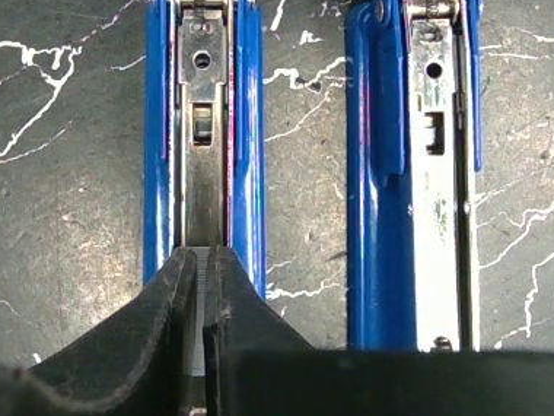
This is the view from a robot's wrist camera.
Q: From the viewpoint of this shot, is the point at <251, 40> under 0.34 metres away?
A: yes
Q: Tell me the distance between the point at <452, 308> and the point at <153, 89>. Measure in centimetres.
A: Looks like 9.5 centimetres.
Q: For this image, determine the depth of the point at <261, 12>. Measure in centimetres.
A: 17.7 centimetres from the camera.
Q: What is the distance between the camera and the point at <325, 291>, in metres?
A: Around 0.188 metres.
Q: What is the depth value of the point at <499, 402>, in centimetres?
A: Estimated at 3.4 centimetres.
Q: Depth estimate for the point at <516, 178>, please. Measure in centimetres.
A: Maybe 18.9 centimetres.
